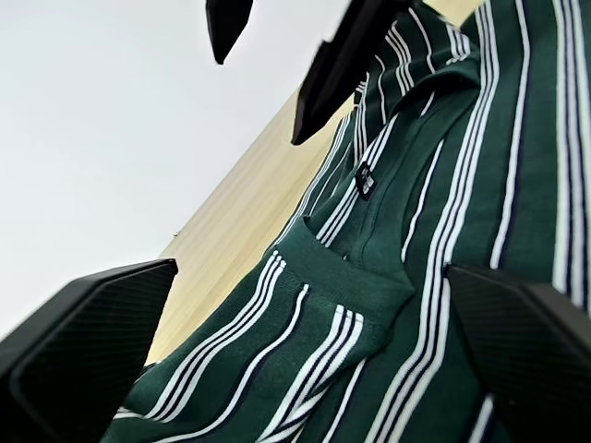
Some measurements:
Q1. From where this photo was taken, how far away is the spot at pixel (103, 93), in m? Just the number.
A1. 0.56

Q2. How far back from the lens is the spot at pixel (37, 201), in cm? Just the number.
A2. 54

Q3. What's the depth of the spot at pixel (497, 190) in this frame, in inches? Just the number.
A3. 4

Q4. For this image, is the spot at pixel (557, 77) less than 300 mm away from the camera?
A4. yep

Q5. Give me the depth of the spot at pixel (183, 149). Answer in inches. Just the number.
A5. 26

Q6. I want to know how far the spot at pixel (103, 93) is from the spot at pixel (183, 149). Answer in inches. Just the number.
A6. 7

